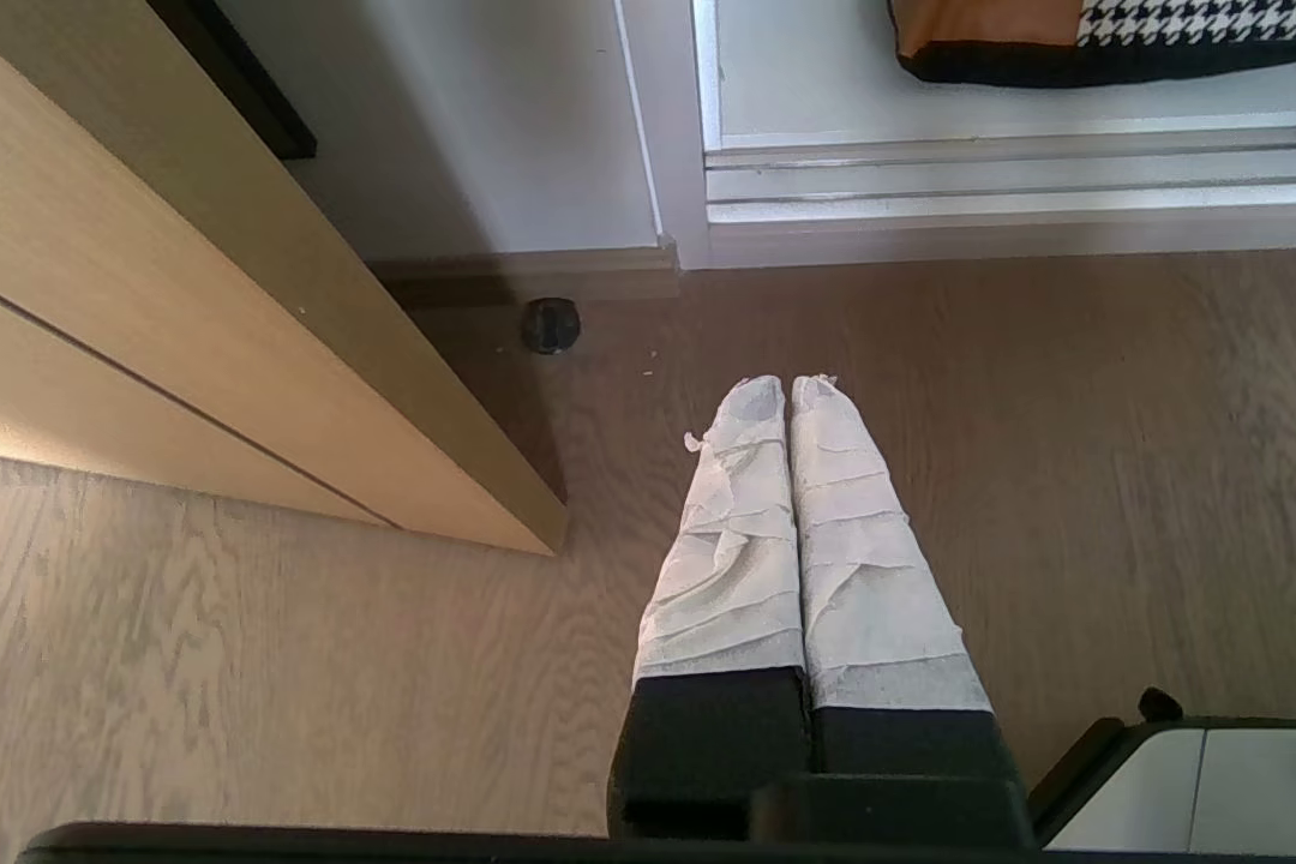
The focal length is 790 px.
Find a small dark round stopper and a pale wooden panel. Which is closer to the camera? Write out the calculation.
Small dark round stopper: at (552, 324), depth ≈ 81.9 cm
Pale wooden panel: at (173, 359), depth ≈ 36.8 cm
Depths: 36.8 < 81.9
Closer: pale wooden panel
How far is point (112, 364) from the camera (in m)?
0.39
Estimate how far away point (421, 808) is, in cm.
67.6
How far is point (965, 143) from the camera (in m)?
0.80
